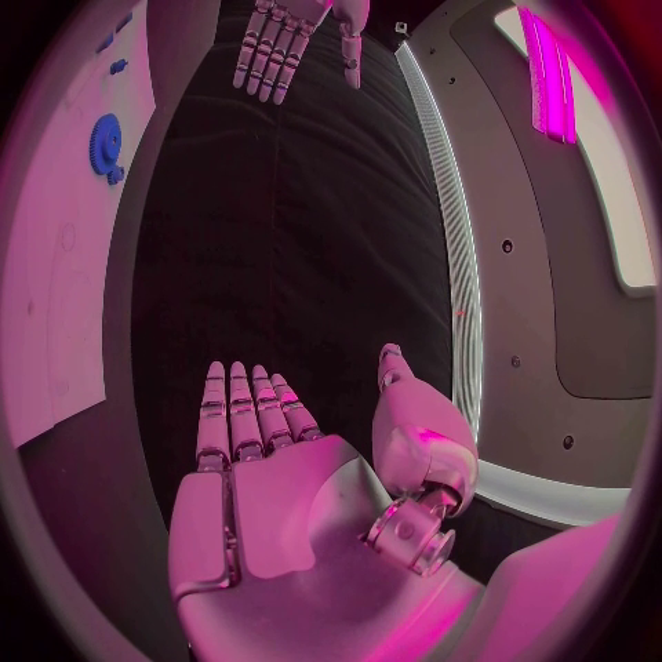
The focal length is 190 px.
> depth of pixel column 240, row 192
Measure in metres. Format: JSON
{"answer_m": 0.646}
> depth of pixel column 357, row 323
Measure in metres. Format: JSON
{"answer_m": 0.863}
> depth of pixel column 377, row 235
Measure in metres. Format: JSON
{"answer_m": 0.960}
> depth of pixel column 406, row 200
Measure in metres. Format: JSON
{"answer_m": 1.122}
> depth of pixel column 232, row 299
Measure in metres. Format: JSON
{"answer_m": 0.626}
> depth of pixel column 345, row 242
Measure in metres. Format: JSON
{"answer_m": 0.860}
